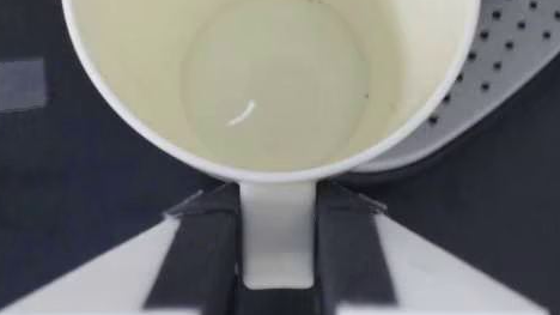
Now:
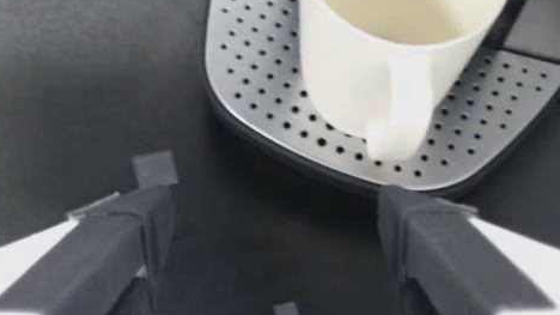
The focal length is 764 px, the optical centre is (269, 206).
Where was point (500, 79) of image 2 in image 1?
[498, 13]
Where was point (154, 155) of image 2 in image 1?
[22, 63]
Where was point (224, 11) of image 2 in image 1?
out of view
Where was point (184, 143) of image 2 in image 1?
[64, 48]
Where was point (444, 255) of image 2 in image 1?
on the gripper
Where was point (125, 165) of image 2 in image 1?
out of view
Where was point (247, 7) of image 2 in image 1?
out of view
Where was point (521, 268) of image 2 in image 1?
on the gripper
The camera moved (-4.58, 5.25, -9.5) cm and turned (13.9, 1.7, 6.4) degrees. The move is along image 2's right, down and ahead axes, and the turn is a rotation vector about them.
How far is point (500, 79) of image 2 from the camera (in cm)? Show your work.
Same point in image 1: (498, 13)
Lens distortion: small
Corrected for the turn = (498, 13) rotated by (-13.9, -1.7, -6.4) degrees = (454, 181)
Shift in y = 181 − 79 = 102 px
Pixels from centre = 181 − 206 = -25 px
Depth = (focal length × move down − pixels from centre × move ahead) / shift = (764 × 5.25 − (-25) × (-9.5)) / 102 = (4011 − 237.5) / 102 = 3773.5 / 102 = 37.0 cm
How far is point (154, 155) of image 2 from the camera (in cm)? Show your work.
Same point in image 1: (22, 63)
Lens distortion: small
Corrected for the turn = (22, 63) rotated by (-13.9, -1.7, -6.4) degrees = (-4, 279)
Shift in x = -4 − 154 = -158 px
Pixels from centre = -4 − 269 = -273 px
Depth = (focal length × move right − pixels from centre × move ahead) / shift = (764 × (-4.58) − (-273) × (-9.5)) / (-158) = (-3499.12 − 2593.5) / (-158) = -6092.62 / (-158) = 38.6 cm
